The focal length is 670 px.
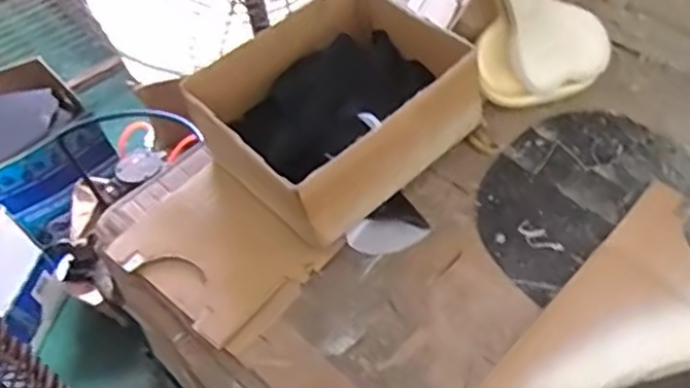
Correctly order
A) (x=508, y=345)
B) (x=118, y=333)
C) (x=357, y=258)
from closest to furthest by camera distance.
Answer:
(x=508, y=345) < (x=357, y=258) < (x=118, y=333)

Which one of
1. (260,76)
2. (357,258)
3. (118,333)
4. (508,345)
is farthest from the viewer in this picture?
(118,333)

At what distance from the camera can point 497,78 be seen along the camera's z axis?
1.007 metres

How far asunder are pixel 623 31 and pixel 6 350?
3.348ft

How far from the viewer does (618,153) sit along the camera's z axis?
967 mm

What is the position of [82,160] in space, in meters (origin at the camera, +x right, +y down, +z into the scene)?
(-0.732, -0.091, 2.019)

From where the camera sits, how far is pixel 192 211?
97.9 cm

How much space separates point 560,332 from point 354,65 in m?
0.469

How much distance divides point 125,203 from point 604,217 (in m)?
0.723

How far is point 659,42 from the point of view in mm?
1049

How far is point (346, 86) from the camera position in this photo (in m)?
0.954

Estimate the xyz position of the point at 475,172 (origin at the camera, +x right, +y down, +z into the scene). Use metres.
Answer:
(0.198, -0.031, 0.992)

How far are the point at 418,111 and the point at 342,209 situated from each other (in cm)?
16.0

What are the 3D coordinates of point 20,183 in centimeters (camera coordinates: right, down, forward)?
(-86.9, -2.2, 194.6)

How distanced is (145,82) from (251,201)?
0.873 metres

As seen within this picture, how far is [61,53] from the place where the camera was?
2.667m

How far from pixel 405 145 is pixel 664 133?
415 millimetres

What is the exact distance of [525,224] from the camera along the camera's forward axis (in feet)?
2.979

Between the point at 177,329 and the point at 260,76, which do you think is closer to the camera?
the point at 177,329

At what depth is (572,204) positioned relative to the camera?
0.925 metres

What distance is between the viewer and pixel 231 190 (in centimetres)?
96.7
